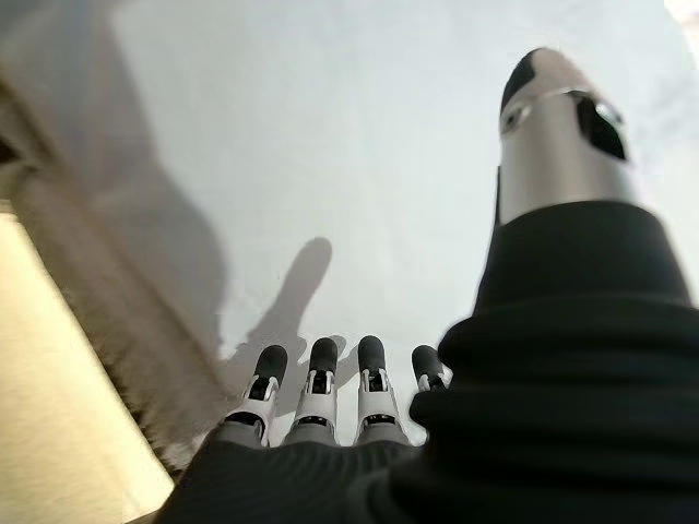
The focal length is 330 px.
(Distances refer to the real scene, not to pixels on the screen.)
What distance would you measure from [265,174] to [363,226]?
2.38 inches

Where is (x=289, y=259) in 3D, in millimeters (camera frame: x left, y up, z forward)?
(30, 3, 185)

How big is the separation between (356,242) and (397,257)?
2.4cm

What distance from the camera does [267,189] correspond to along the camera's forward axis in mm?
184

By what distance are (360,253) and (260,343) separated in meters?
0.07

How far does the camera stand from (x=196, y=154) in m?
0.18

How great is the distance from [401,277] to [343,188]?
60mm

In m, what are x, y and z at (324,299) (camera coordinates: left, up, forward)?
(0.011, -0.019, 0.187)

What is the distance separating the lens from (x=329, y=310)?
18.7 centimetres

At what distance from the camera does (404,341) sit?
0.623ft

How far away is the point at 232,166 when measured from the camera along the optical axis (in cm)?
18.2

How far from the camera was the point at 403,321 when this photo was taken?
19.0 cm

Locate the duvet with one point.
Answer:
[329, 141]

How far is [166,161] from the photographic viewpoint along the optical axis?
181mm

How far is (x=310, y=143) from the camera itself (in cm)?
18.3
